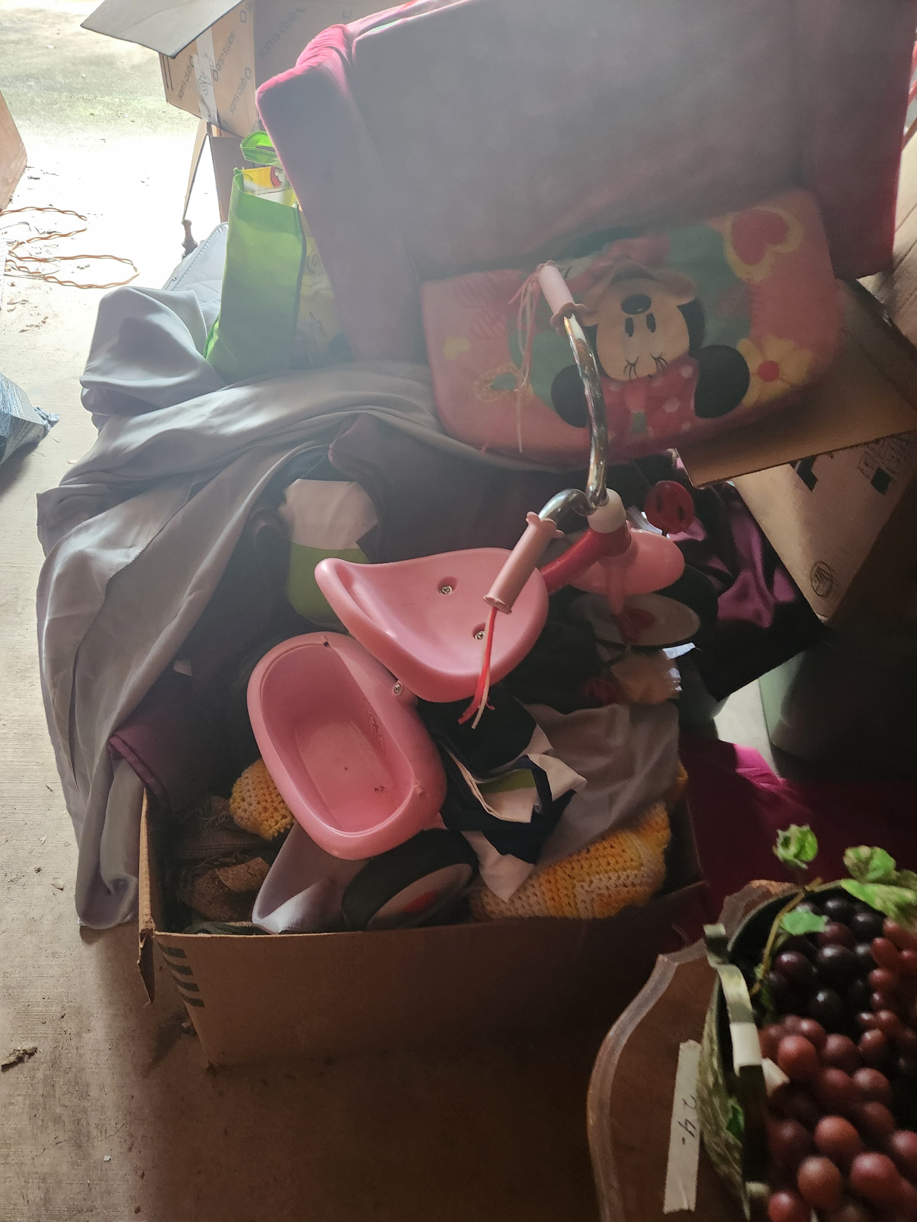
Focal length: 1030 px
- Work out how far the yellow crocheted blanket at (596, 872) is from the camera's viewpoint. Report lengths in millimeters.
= 937
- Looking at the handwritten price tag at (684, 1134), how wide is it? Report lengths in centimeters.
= 2.0
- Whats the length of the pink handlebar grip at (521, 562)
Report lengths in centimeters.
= 7.7
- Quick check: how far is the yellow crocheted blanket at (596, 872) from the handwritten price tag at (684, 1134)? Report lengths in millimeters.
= 284
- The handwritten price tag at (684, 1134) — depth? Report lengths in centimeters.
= 67.5
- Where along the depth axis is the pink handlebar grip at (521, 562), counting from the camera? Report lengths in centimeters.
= 77.8
